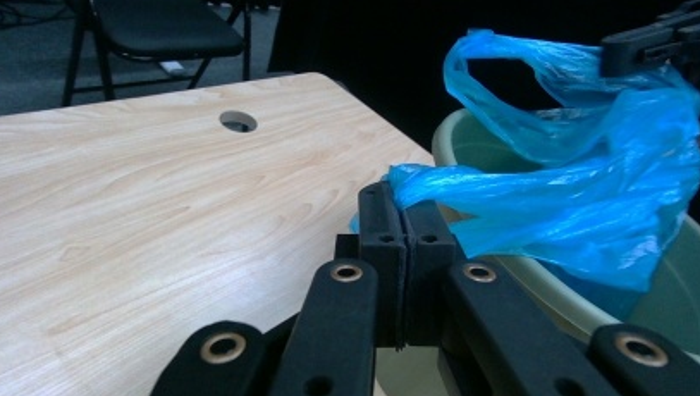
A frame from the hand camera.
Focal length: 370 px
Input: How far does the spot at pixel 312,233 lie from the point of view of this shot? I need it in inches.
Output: approx. 16.0 in
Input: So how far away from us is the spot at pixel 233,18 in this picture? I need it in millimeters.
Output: approx. 1179 mm
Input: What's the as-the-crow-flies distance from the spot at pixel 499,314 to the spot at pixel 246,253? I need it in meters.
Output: approx. 0.324 m
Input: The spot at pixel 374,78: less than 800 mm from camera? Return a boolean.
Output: false
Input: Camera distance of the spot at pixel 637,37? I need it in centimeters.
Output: approx. 23.2 cm
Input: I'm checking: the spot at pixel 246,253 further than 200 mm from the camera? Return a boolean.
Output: true
